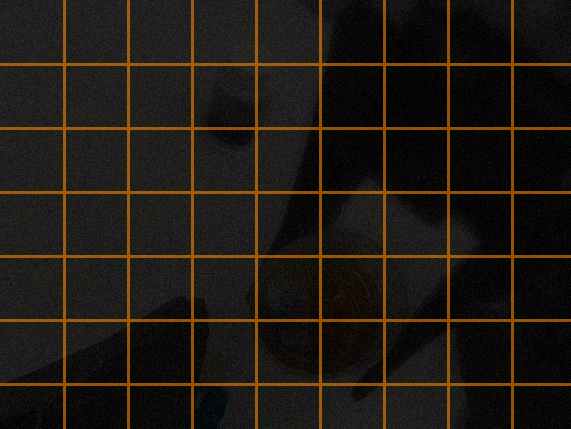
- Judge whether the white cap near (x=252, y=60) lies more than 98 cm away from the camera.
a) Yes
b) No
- b)
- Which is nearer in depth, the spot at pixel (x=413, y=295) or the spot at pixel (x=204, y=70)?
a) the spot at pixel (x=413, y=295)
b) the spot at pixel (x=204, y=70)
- a)
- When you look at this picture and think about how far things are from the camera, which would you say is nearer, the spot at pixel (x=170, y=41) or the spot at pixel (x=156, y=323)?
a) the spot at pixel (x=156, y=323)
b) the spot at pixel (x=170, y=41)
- a)
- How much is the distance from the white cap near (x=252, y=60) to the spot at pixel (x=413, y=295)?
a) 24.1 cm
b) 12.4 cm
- a)
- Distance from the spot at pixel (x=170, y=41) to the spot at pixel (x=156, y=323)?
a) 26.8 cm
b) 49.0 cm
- b)
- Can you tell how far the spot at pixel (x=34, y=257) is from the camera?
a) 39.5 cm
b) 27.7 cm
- a)
